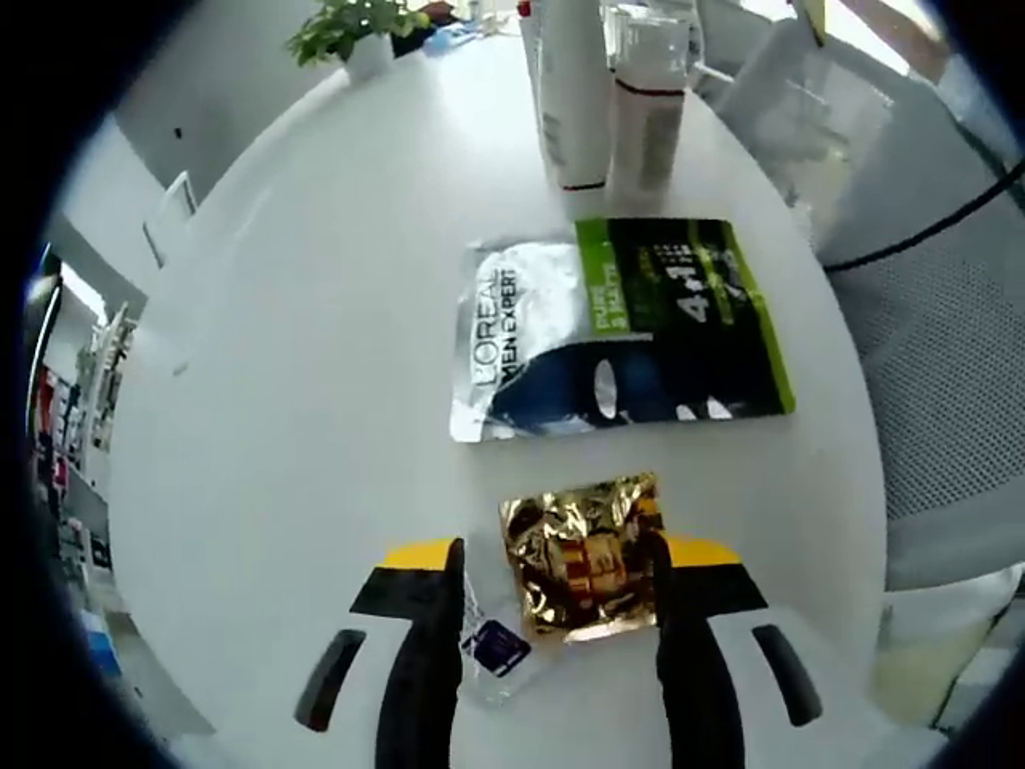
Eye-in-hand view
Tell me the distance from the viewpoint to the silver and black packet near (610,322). about 14.9 cm
